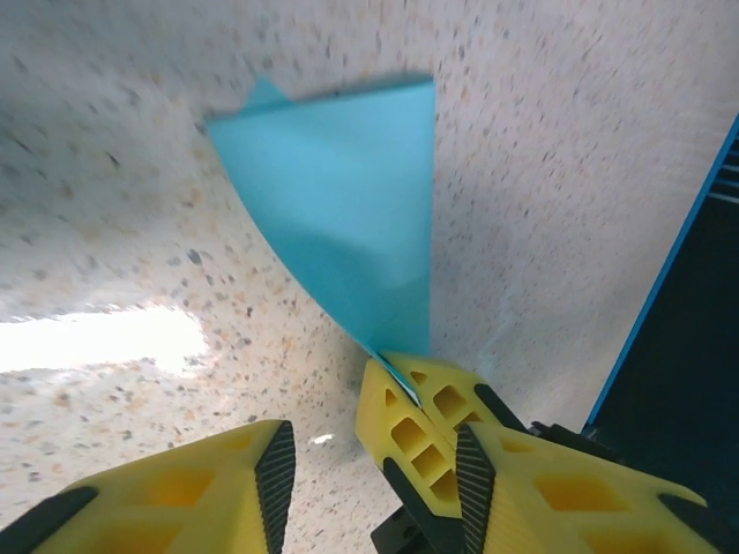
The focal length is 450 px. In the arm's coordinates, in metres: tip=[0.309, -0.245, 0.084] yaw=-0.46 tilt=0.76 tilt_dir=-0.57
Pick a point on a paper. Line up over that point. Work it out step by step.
Paper: pixel (331, 173)
Where the gripper would land: (212, 296)
Gap right in the picture ≈ 0.048 m
Gap up in the picture ≈ 0.028 m
Picture right, in the arm's axes = (cos(yaw), sin(yaw)) = (cos(-0.46), sin(-0.46)) = (0.896, -0.444)
Picture up, in the arm's axes = (-sin(yaw), cos(yaw)) = (0.444, 0.896)
Move = gap right × picture right + gap up × picture up = 0.048 × (0.896, -0.444) + 0.028 × (0.444, 0.896) = (0.055, 0.004) m
Goal = tip + move = (0.309, -0.245) + (0.055, 0.004) = (0.364, -0.241) m
Length of the move = √(0.055² + 0.004²) = 0.055 m
Already lined up (within 0.02 m)? 0.055 ≥ 0.02, so no
